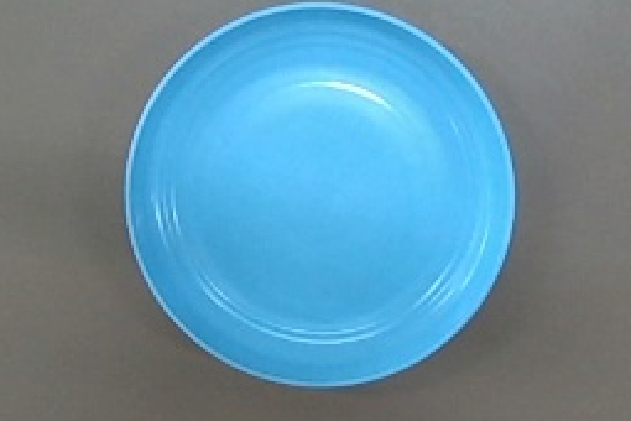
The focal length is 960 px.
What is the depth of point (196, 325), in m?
0.50
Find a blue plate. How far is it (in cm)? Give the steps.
Position in the image: (320, 177)
Edges: (127, 194), (513, 194)
Span in the image = 513 - 127 = 386 px
True span ≈ 19.5 cm
Depth = focal length × true span / span in the image = 960 × 19.5 / 386 = 48.5 cm
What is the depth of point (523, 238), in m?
0.51
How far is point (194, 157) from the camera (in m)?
0.50
